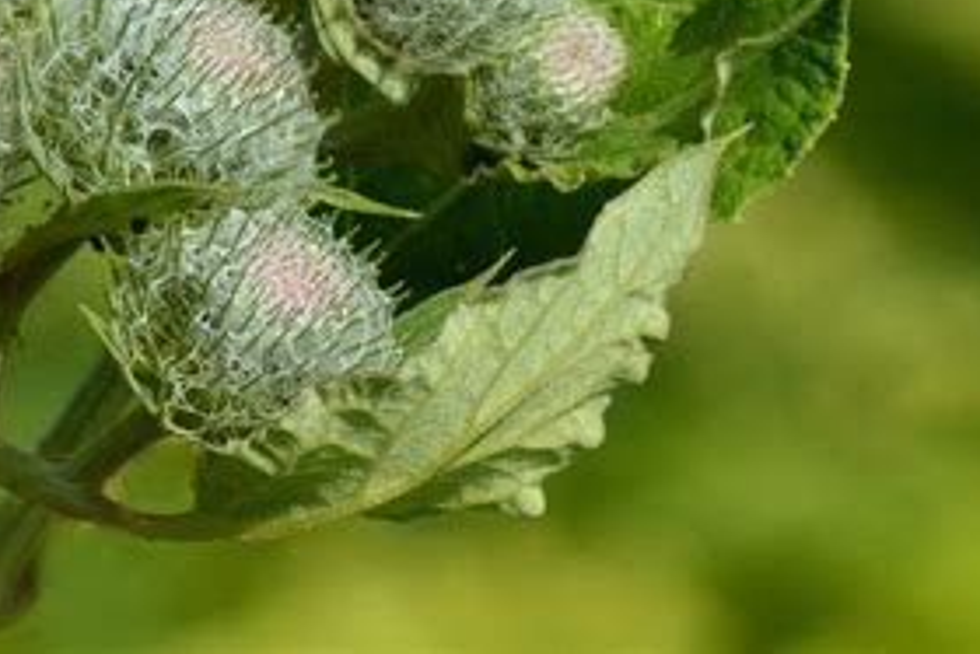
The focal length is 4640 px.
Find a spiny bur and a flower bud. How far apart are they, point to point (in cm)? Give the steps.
Spiny bur: at (243, 316), depth ≈ 35.3 cm
Flower bud: at (162, 85), depth ≈ 35.8 cm
Offset across the image ≈ 1.9 cm
Depth offset = 35.8 − 35.3 = 0.5 cm
Distance = √(offset across the image² + depth offset²) = √(1.9² + 0.5²) = 2.0 cm
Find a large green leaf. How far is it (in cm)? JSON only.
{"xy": [477, 382], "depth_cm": 34.6}
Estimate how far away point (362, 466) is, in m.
0.35
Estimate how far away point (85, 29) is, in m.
0.36
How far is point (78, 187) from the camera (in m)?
0.36
